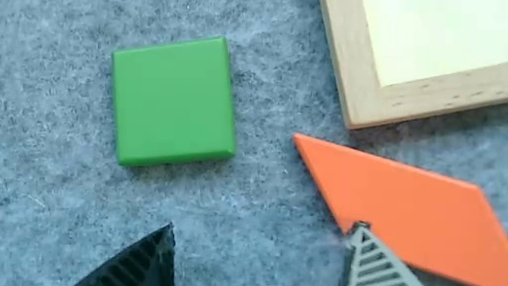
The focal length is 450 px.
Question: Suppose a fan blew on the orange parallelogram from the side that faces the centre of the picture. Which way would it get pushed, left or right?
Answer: right

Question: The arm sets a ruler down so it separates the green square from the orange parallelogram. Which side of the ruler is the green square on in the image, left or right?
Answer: left

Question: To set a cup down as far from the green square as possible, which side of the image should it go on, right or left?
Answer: right

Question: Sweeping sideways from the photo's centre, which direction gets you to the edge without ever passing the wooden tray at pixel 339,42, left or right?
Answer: left

